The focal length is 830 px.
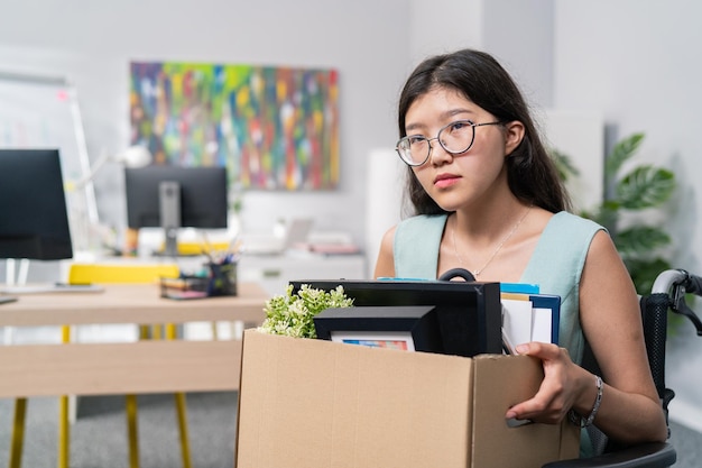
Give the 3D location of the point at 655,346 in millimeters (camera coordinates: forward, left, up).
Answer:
(1325, -487, -179)

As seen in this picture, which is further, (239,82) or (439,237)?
(239,82)

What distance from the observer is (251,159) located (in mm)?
6289

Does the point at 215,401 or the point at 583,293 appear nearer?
the point at 583,293

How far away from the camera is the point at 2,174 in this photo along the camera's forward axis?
2.39 m

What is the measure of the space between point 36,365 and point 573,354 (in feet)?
4.56

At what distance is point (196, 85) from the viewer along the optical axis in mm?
6207

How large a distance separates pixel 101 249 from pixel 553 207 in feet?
12.5

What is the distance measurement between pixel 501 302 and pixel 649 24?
349 cm

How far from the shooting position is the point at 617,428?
46.3 inches

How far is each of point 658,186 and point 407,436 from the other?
3198 millimetres

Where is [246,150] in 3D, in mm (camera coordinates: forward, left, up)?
(6277, 794, 628)

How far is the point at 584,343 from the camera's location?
133 centimetres

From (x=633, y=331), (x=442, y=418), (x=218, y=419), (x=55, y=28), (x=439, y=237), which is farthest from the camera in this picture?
(x=55, y=28)

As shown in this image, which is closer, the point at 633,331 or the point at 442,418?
the point at 442,418

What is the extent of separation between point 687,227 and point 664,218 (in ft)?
0.55

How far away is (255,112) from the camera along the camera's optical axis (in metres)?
6.29

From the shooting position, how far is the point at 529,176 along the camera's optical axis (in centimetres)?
146

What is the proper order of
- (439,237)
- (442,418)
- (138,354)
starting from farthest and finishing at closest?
(138,354)
(439,237)
(442,418)

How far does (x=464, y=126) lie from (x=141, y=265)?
2285 millimetres

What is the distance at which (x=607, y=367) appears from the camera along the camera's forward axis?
1.26 meters

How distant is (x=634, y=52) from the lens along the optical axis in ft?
13.9

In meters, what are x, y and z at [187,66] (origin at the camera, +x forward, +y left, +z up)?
(6.19, 1.22, 1.25)
